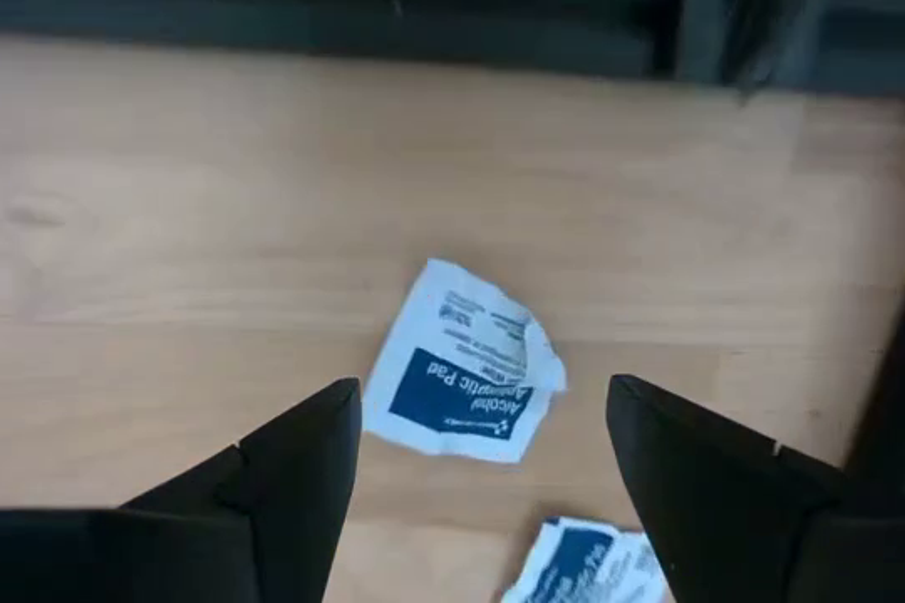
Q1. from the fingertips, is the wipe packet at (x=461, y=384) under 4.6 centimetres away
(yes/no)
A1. yes

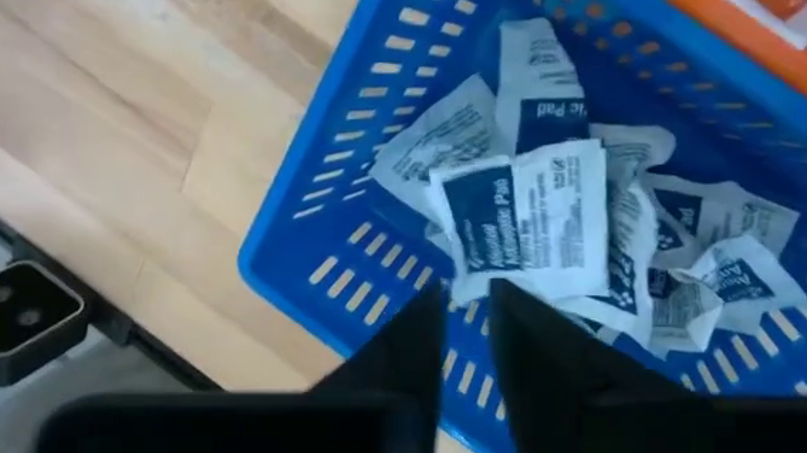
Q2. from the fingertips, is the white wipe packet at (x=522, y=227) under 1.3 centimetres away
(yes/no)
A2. no

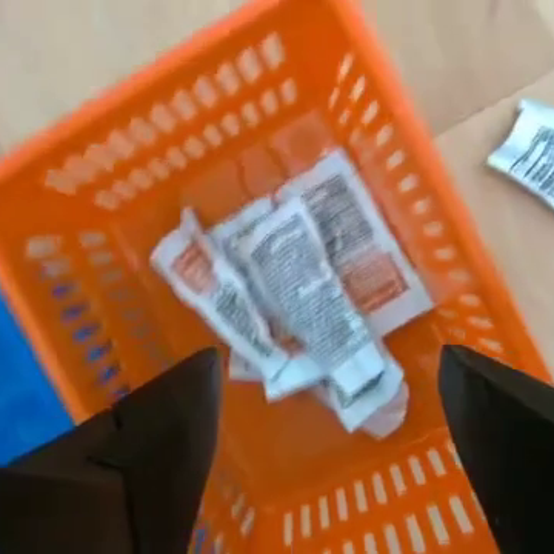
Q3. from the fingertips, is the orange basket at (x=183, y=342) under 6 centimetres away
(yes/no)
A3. no

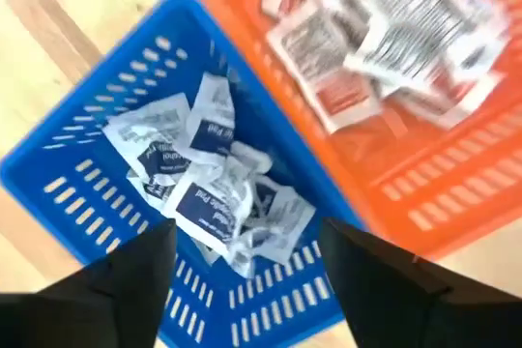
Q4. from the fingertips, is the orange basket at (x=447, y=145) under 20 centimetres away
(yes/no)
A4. yes

